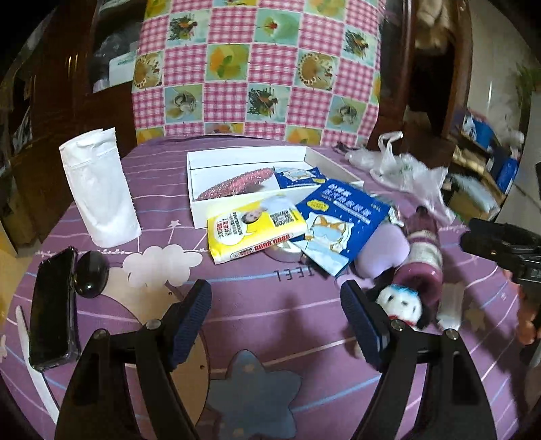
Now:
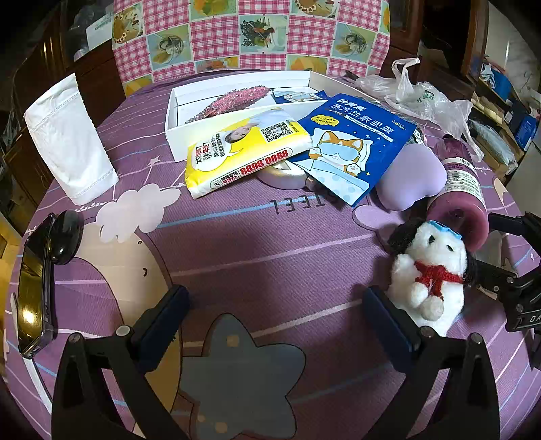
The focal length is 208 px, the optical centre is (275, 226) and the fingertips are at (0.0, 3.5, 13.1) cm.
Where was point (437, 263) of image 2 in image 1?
[393, 314]
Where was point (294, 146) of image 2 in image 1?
[294, 231]
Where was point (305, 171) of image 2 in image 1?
[301, 250]
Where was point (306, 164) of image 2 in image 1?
[302, 244]
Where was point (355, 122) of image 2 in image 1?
[341, 207]
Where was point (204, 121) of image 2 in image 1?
[223, 199]
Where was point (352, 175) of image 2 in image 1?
[336, 252]
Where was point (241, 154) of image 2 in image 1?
[255, 235]
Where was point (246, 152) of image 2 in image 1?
[259, 233]
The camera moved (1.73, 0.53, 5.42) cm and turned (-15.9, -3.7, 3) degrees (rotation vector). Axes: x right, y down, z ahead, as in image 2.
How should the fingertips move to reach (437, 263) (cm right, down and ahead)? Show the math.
Same point in image 1: (393, 314)
Lens distortion: too large to triangulate
Estimated depth ≈ 8.6 cm
Right of the camera ≈ 8.8 cm
Down from the camera ≈ 2.0 cm
From the fingertips = (right, down, depth) − fingertips = (8.8, 2.0, 8.6) − (0.0, 3.5, 13.1) = (8.8, -1.5, -4.5) cm
Would the fingertips close on that exact spot? no
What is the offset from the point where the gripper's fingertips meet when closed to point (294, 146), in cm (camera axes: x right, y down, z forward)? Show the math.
Same point in image 1: (294, 231)
Lens distortion: too large to triangulate
Estimated depth ≈ 14.1 cm
Right of the camera ≈ 1.4 cm
Down from the camera ≈ -5.8 cm
From the fingertips = (right, down, depth) − fingertips = (1.4, -5.8, 14.1) − (0.0, 3.5, 13.1) = (1.4, -9.3, 1.0) cm
Would the fingertips close on that exact spot? no
